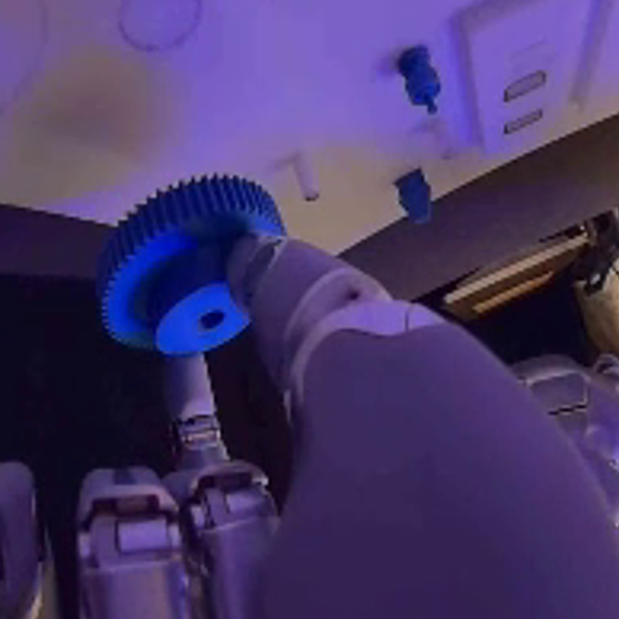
**Could you figure out which of the spot at pixel (410, 116) and the spot at pixel (33, 17) is farther away?**
spot at pixel (410, 116)

**What depth would a depth sensor at the camera report for the spot at pixel (349, 17), in centimetres?**
13.9

**What distance separates the spot at pixel (441, 17) from the camera, in centimetres?**
15.1

